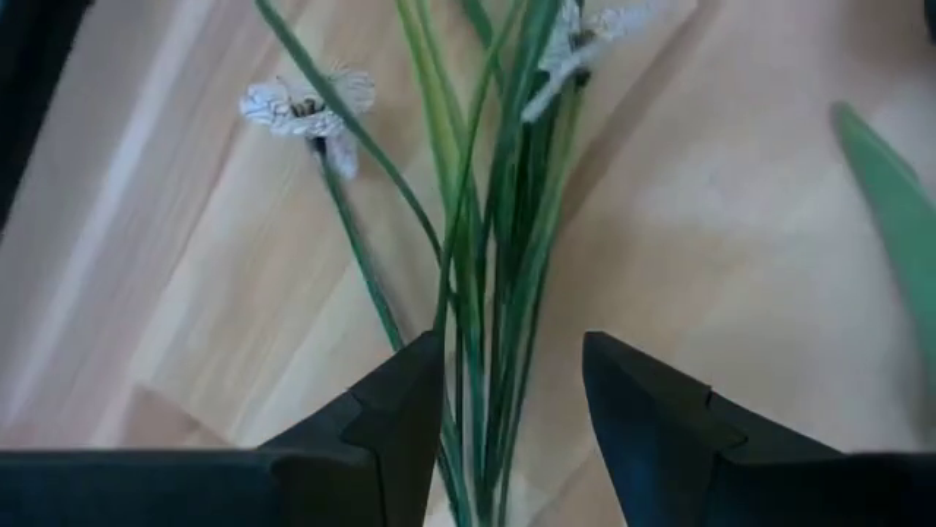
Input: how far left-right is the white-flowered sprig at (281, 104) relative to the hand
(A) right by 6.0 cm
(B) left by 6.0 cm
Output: B
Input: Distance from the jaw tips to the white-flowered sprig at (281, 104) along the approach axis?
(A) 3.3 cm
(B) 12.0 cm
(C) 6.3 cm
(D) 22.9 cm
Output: A
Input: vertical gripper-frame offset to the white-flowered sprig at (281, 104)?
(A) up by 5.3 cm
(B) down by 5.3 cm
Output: A
